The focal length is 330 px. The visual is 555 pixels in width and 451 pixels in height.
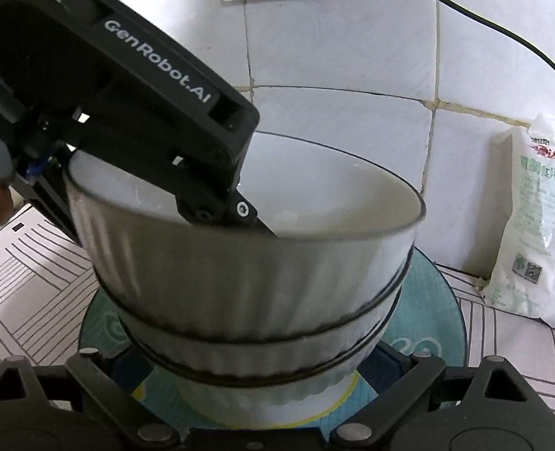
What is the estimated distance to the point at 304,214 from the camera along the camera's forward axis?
6.60 inches

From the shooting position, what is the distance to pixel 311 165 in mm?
162

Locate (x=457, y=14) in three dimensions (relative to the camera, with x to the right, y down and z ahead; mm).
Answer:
(137, -164, 189)

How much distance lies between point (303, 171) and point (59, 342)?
20.1 cm

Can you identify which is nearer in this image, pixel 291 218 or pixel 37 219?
pixel 291 218

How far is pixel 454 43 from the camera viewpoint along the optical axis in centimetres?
20.3

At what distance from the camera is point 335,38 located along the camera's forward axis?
24.3 cm

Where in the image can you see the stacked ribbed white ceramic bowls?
[249, 281]

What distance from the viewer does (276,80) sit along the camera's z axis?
286mm

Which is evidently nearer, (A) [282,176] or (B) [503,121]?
(A) [282,176]

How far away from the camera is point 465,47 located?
200mm

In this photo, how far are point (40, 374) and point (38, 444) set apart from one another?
0.118ft

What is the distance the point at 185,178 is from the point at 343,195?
0.258 ft

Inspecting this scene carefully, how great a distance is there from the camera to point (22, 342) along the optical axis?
0.19 meters

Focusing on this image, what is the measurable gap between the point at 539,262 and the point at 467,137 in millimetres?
112

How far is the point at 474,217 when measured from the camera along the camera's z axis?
26.2 centimetres

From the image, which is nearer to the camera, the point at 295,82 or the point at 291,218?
the point at 291,218

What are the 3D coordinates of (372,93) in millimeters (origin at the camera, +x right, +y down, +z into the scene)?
(79, -111, 256)
